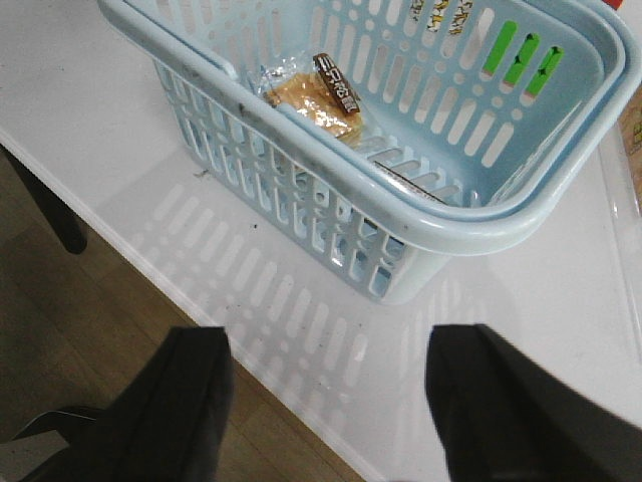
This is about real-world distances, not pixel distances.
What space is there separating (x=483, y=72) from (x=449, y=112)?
47mm

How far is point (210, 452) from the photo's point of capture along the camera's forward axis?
89mm

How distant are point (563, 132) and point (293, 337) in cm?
23.8

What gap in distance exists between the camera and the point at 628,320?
1.386ft

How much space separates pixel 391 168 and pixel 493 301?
15.2cm

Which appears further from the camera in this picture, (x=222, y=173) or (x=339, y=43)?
(x=339, y=43)

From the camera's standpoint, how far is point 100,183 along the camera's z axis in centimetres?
44.6

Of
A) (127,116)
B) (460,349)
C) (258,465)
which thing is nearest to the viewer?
(460,349)

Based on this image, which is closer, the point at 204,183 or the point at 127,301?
the point at 204,183

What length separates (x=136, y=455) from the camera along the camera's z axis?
7.3 centimetres

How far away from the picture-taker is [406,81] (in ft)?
1.49

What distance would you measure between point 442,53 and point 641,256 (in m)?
0.26

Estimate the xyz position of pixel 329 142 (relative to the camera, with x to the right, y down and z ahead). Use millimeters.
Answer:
(6, -44, 251)

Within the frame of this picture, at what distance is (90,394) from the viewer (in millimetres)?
1159

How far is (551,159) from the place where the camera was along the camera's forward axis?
26.0 cm

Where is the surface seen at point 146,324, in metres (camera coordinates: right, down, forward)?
(-0.431, 0.241, 1.251)

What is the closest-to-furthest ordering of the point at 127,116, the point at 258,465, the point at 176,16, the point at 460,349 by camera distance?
the point at 460,349
the point at 176,16
the point at 127,116
the point at 258,465

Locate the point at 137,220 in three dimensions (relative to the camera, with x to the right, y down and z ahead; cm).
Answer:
(-15.6, -0.8, 43.1)

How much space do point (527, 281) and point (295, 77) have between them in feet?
0.90

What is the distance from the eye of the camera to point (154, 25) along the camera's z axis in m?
0.28

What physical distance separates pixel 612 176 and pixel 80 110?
1.738ft

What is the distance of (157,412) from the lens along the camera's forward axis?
0.268ft

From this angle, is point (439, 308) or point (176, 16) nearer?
point (176, 16)
